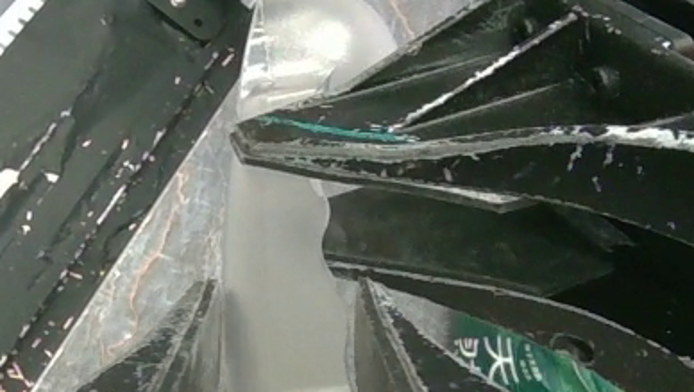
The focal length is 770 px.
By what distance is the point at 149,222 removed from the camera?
0.51m

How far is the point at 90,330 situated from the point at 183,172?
0.12 meters

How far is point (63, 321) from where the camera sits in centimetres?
46.9

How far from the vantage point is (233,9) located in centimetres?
56.5

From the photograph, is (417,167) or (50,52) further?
(50,52)

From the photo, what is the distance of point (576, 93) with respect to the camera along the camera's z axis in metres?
0.17

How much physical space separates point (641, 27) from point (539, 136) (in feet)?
0.11

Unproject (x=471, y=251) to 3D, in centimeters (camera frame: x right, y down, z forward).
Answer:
(2.8, 1.3, 17.6)

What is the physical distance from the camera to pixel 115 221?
0.50 meters

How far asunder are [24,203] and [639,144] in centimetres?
42.1

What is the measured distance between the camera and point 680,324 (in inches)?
6.06

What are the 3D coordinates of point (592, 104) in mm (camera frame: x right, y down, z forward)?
(50, -19, 163)

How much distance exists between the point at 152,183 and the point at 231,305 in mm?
381

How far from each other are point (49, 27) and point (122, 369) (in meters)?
0.46

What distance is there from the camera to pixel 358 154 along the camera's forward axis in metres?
0.16

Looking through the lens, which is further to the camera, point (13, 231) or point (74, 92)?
point (74, 92)

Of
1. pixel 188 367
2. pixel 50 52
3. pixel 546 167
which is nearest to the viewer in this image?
pixel 188 367

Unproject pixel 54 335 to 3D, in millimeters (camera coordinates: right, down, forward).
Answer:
(-181, 86, 464)

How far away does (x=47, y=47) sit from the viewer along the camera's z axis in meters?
0.50

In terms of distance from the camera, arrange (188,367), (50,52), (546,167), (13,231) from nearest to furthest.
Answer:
(188,367)
(546,167)
(13,231)
(50,52)

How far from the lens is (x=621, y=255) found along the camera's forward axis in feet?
0.55
